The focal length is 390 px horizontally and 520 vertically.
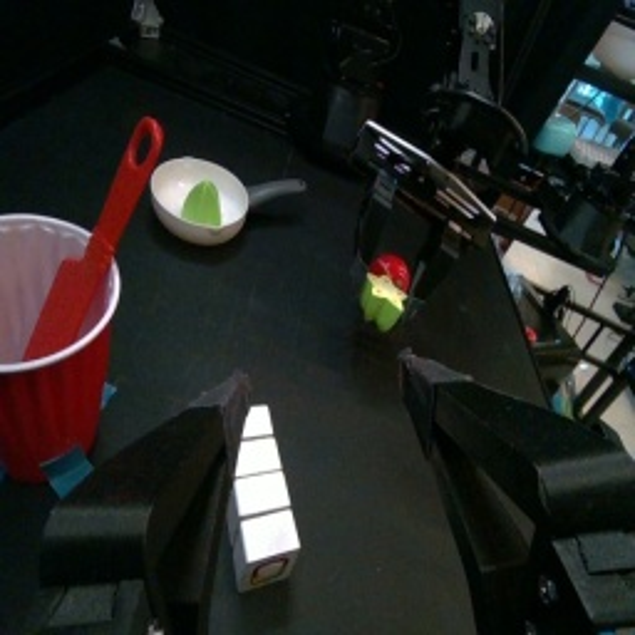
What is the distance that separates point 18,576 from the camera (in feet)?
0.81

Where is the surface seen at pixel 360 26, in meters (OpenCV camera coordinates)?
(0.073, -0.383, 0.670)

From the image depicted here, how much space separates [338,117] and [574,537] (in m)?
0.71

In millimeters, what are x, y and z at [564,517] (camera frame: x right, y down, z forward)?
(37, 22, 58)

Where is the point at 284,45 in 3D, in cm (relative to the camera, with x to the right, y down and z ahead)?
(-7.7, -45.8, 85.9)

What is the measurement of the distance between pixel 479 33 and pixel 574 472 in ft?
1.56

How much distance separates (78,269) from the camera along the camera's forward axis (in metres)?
0.25

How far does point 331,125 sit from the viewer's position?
705 millimetres

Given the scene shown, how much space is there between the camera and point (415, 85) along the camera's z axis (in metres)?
0.85

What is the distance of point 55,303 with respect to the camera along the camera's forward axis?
0.822 ft

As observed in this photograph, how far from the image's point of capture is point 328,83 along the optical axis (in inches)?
27.62

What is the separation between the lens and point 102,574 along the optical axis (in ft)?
0.20

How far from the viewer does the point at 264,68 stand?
88.2 cm

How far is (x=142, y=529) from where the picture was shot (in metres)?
0.06
